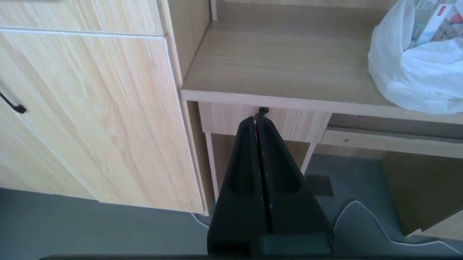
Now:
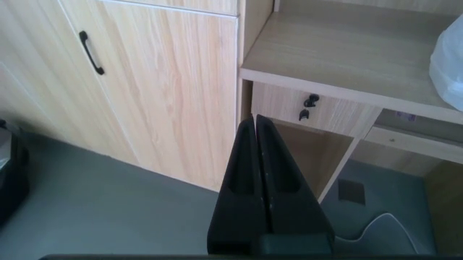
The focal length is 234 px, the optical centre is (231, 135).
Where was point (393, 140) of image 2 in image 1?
[346, 140]
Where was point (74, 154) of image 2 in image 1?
[16, 199]
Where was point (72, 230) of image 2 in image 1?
out of view
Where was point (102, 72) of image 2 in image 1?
[23, 110]
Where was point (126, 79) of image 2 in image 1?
[55, 114]
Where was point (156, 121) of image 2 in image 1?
[102, 153]
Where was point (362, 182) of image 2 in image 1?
[327, 174]
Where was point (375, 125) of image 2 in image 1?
[327, 128]
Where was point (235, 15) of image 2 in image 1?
[162, 35]
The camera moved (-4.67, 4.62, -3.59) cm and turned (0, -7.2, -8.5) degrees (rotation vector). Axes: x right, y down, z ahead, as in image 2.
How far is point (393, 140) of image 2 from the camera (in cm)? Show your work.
In image 1: (346, 140)
Lens distortion: small
Without the rotation = (346, 140) rotated by (0, 7.2, 8.5) degrees = (383, 161)
Shift in y = 161 - 140 = 21 px
Pixels from centre = 161 - 135 = 26 px
Depth = (focal length · move down - pixels from centre · move ahead) / shift = (234 · 4.62 - 26 · (-3.59)) / 21 = (1081.08 - (-93.34)) / 21 = 1174.42 / 21 = 55.9 cm
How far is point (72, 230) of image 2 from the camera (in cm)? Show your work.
In image 1: out of view, so can't triangulate
Depth by eye ≈ 90.4 cm
